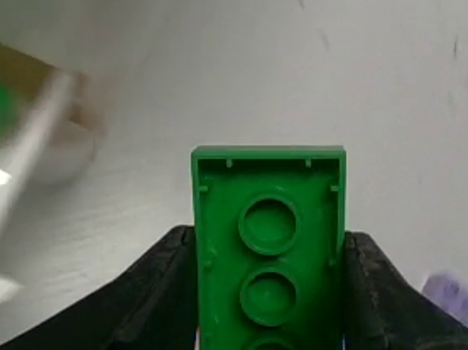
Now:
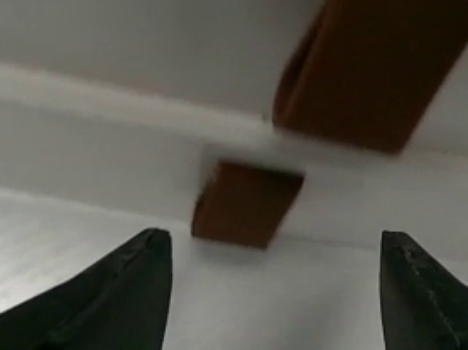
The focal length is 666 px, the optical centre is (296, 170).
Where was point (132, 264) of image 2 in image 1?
on the gripper
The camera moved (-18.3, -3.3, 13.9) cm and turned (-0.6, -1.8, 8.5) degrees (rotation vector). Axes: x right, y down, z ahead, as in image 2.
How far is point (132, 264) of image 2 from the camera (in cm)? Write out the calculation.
Same point in image 1: it moves with the camera, so can't triangulate
Estimated depth: about 11.8 cm
